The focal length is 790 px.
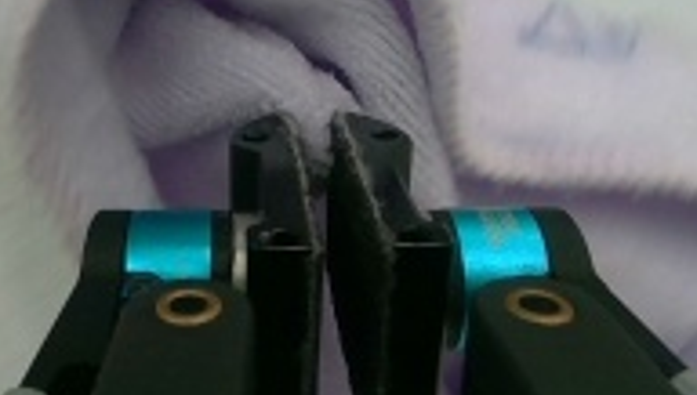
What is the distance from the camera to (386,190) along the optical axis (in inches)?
3.66

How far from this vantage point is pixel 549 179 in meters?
0.16

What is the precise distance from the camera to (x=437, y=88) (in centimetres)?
16.0

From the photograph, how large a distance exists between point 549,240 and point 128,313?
46 mm

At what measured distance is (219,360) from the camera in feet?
0.21

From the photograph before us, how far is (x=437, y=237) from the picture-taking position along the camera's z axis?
0.09 m

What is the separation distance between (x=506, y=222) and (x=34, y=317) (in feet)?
0.76

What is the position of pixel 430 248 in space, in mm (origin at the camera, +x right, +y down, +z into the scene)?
(8, 5, 84)

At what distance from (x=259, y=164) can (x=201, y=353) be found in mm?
42

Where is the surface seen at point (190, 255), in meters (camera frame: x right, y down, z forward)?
(-0.018, 0.006, 0.086)

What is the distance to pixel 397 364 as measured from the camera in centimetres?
8.6

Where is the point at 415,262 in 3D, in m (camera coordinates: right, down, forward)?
(0.007, 0.007, 0.083)

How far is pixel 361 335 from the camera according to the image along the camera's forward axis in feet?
0.30

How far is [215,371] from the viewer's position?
2.49 inches

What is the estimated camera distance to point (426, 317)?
85mm
